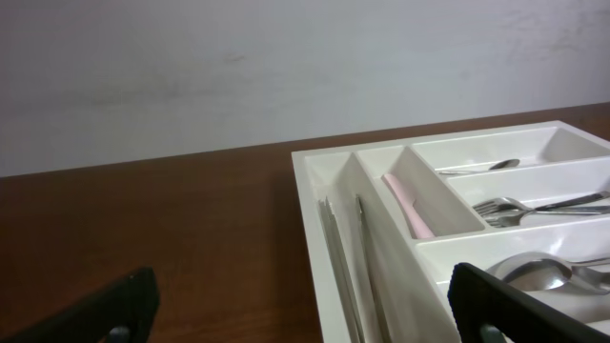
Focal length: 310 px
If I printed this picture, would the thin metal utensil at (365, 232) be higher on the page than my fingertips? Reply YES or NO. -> YES
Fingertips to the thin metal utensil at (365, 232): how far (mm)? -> 281 mm
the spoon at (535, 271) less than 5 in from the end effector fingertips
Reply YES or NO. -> NO
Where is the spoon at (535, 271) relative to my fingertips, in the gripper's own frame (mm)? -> 210 mm right; 133 mm down; 142 mm forward
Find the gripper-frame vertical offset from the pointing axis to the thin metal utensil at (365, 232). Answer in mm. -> 153 mm down
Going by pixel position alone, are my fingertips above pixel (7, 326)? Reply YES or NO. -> YES
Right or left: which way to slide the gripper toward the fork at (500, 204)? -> Right
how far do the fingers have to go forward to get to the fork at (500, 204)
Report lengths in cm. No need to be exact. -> 25 cm
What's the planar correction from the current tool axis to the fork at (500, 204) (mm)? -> 242 mm right; 131 mm down
